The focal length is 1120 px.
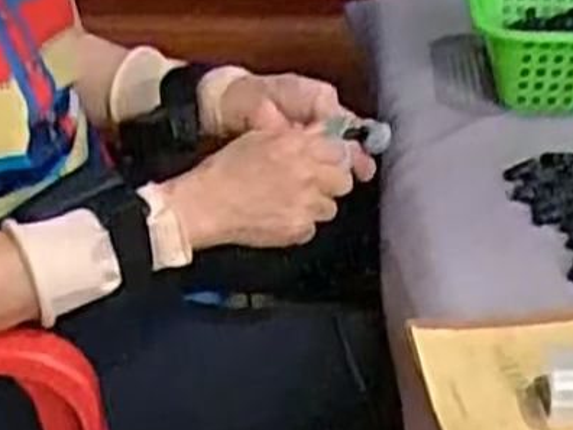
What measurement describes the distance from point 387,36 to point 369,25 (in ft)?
0.209

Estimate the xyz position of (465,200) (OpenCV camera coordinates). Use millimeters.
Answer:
(137, -11, 849)

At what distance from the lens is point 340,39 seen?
6.396ft

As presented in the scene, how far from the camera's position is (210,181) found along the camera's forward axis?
0.758 metres

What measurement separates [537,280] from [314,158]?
0.171 metres

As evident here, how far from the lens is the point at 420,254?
2.621 feet

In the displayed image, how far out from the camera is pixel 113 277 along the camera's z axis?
0.716 metres

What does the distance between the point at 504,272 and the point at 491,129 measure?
8.94 inches

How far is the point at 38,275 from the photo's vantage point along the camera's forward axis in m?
0.705

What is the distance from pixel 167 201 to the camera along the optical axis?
2.444ft

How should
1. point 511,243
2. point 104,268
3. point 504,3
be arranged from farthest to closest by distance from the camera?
point 504,3 → point 511,243 → point 104,268

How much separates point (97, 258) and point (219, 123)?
226 mm

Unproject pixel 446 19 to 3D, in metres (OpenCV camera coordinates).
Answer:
(0.170, -0.207, 1.193)

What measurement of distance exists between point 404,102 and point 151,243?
0.351m

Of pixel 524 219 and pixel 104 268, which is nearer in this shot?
pixel 104 268

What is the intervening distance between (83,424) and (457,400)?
273 mm

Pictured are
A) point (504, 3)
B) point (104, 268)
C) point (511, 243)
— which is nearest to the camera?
point (104, 268)

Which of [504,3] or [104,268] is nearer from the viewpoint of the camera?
[104,268]

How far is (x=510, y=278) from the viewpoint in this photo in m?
0.746

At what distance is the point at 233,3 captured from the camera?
186.1 centimetres

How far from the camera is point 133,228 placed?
74.0cm

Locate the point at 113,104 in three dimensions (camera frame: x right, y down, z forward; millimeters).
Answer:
(-145, -92, 950)
